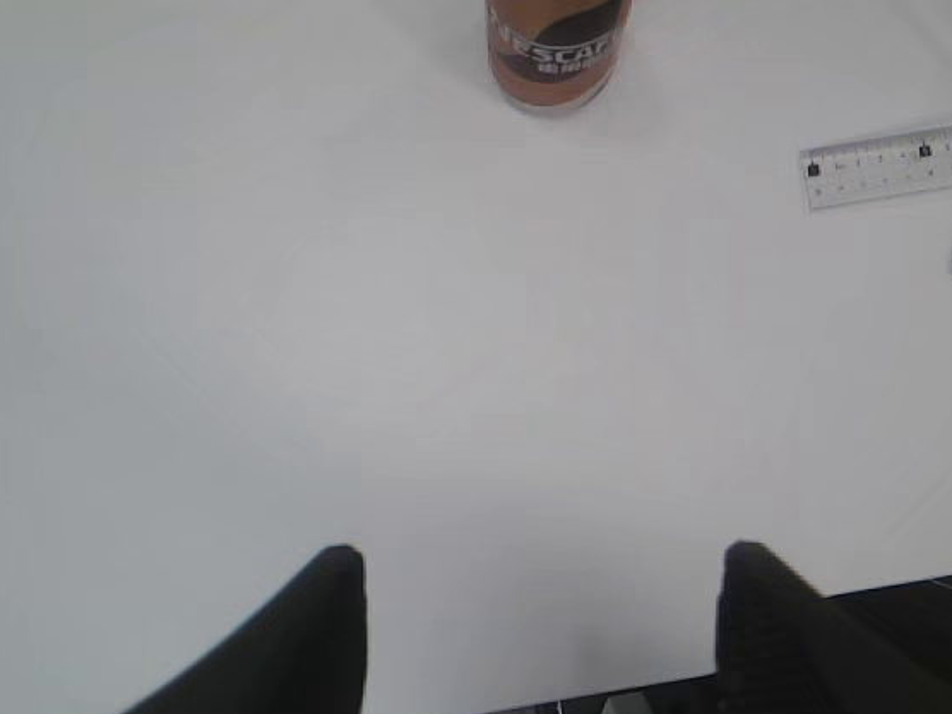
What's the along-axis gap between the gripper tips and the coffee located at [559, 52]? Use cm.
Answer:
24.8 cm.
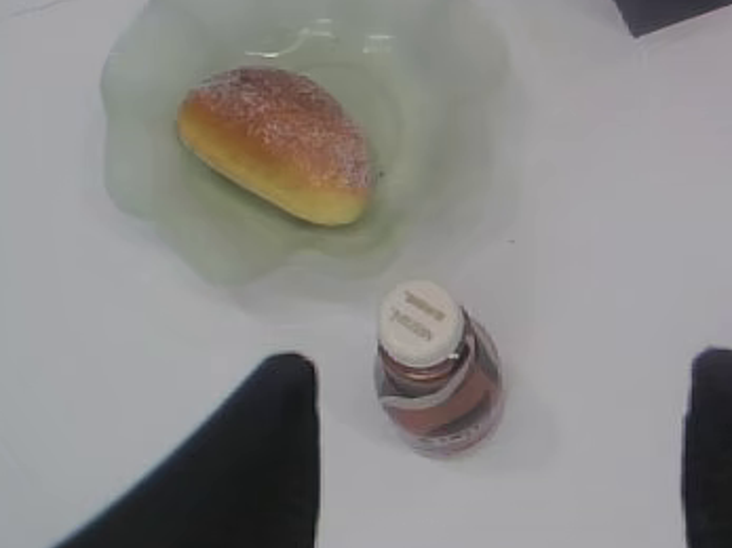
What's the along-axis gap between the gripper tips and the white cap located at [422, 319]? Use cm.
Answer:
23.5 cm.
